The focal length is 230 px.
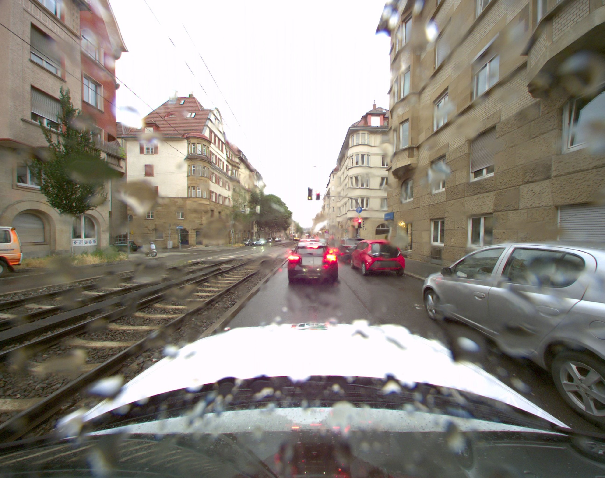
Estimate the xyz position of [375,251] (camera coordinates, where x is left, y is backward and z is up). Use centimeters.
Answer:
(-279, -913, -57)

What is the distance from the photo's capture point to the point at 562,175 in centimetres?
603

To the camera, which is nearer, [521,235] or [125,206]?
[521,235]

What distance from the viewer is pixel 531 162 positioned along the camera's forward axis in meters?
6.87

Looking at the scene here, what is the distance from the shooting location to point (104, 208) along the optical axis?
1799 centimetres

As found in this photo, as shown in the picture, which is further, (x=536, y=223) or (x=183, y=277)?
(x=183, y=277)

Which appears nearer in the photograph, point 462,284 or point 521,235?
point 462,284

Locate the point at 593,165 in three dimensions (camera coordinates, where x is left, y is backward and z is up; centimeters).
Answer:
(-680, -536, 168)

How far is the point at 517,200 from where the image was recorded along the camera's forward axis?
7346 mm

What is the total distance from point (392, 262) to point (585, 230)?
4.98m

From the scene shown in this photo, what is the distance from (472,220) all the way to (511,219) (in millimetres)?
2093

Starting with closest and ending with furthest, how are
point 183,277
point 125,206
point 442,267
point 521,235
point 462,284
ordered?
point 462,284 < point 442,267 < point 521,235 < point 183,277 < point 125,206

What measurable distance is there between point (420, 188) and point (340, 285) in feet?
31.0

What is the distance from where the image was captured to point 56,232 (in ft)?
48.0

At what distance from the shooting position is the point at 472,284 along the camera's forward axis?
319 centimetres

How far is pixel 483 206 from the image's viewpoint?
8.72 metres

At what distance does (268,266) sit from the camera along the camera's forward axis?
13304 mm

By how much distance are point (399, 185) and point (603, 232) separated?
1220cm

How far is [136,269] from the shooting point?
1009 cm

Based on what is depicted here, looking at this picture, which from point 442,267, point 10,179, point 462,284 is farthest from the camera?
point 10,179

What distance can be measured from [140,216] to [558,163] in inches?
1693

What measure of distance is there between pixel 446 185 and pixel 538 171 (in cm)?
447

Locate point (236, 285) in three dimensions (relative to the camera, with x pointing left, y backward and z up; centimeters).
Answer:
(239, -770, -159)
